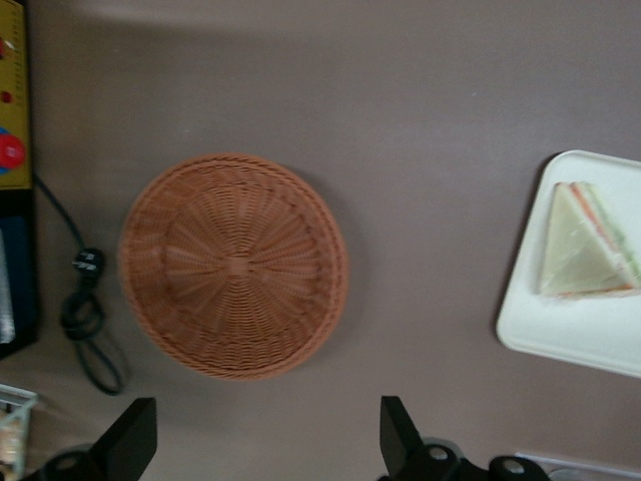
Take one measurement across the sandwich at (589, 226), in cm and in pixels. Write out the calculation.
True size ≈ 14.3 cm
Edge pixels: (589, 183), (589, 295)
Size in pixels = 295 − 183 = 112 px
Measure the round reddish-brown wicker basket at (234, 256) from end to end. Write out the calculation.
True size ≈ 28.9 cm
Edge pixels: (182, 162), (286, 369)
Size in pixels = √((286 − 182)² + (369 − 162)²) = 232 px
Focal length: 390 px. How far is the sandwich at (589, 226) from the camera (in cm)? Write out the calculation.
Depth = focal length × true size ÷ size in pixels = 390 × 14.3 ÷ 112 = 49.8 cm
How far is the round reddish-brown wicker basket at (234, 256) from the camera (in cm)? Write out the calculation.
Depth = focal length × true size ÷ size in pixels = 390 × 28.9 ÷ 232 = 48.6 cm
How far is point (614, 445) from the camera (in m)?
0.540
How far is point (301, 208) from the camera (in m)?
0.491
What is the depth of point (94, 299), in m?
0.567
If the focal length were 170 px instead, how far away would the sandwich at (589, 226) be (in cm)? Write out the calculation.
Depth = focal length × true size ÷ size in pixels = 170 × 14.3 ÷ 112 = 21.7 cm
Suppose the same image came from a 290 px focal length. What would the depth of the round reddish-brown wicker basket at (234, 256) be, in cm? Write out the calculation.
Depth = focal length × true size ÷ size in pixels = 290 × 28.9 ÷ 232 = 36.1 cm
